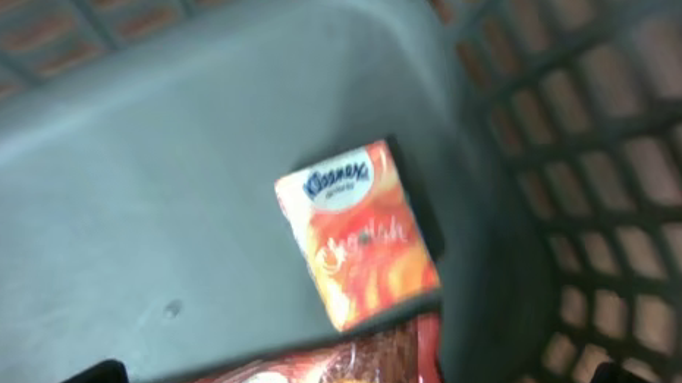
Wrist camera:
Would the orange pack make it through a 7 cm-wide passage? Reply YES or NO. YES
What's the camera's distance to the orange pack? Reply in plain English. Approximately 21.3 cm.
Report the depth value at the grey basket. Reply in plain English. Around 18.7 cm.
